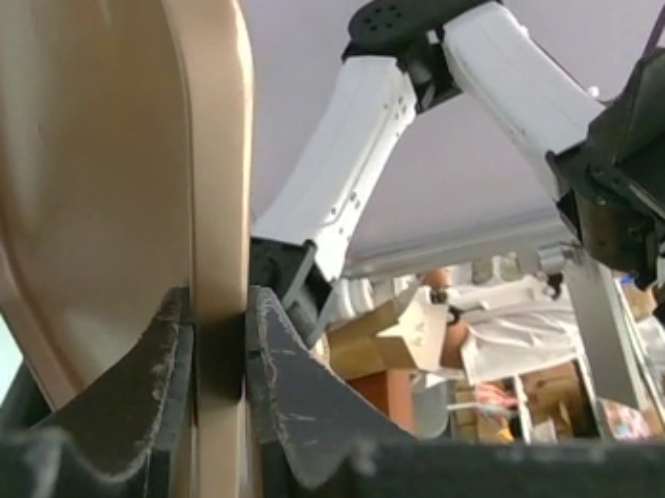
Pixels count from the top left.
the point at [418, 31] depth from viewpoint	61.4cm
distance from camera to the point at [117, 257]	18.6cm
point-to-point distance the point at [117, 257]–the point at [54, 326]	7.8cm
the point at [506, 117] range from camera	55.6cm
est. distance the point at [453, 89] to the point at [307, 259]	23.3cm
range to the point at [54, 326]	24.8cm
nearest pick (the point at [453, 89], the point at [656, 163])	the point at [656, 163]
